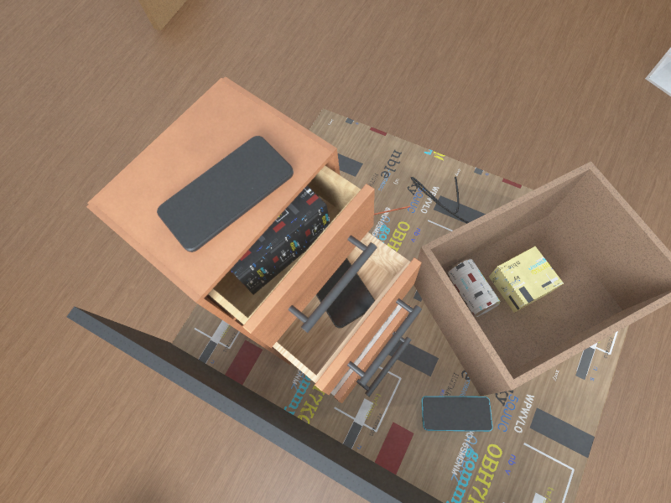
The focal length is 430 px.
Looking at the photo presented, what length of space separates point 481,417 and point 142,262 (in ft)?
5.46

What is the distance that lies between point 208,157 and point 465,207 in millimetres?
764

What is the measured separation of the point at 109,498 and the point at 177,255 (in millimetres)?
1675

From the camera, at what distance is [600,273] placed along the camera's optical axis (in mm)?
994

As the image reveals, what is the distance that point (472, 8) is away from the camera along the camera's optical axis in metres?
2.43

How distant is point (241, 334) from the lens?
3.365 ft

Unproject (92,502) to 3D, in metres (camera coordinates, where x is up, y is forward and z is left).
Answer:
(-0.971, 1.658, 0.939)

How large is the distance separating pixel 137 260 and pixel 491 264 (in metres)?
1.63

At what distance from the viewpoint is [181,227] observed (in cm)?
47.5

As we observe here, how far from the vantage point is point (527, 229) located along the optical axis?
3.500 ft

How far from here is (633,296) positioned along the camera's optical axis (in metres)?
0.93

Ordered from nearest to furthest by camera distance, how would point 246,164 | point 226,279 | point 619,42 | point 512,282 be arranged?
1. point 246,164
2. point 226,279
3. point 512,282
4. point 619,42

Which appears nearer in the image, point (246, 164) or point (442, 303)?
point (246, 164)

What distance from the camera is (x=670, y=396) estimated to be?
1.65 metres

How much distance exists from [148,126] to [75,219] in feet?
2.01

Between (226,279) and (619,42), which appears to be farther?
(619,42)

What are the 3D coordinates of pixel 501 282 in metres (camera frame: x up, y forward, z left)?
(-0.072, 0.983, -0.380)

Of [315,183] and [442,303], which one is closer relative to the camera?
[315,183]

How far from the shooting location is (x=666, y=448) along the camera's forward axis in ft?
5.20

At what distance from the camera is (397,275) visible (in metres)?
0.60

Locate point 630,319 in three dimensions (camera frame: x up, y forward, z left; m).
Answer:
(-0.121, 0.762, -0.524)

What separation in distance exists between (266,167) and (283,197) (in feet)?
0.14

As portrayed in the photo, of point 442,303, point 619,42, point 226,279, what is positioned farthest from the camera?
point 619,42
